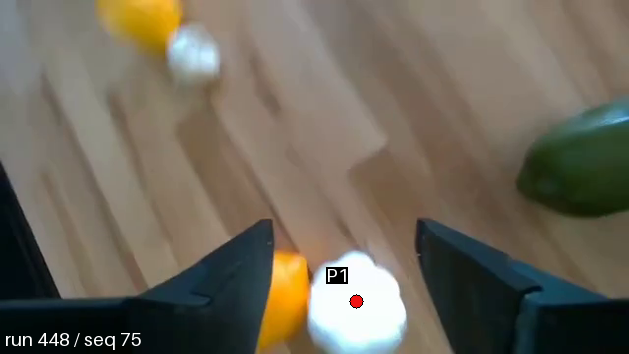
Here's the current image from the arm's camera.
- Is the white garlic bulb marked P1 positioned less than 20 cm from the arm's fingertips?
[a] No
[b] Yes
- [b] Yes
